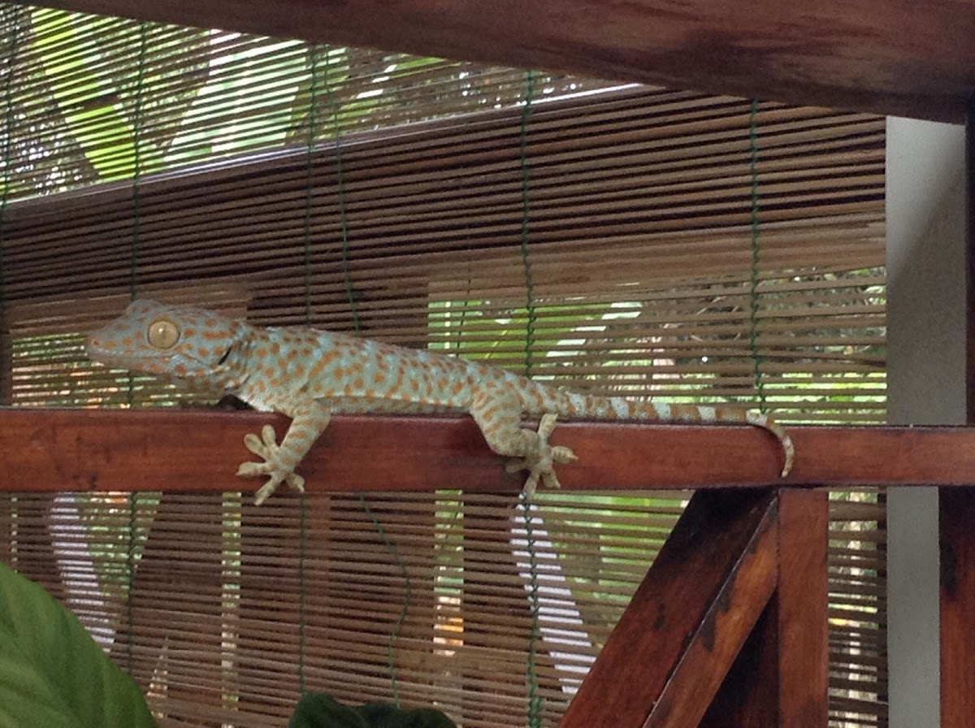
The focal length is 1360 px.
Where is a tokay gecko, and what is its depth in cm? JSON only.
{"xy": [365, 387], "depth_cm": 53.3}
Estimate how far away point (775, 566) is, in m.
0.442
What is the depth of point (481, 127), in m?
0.704
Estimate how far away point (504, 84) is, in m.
0.713
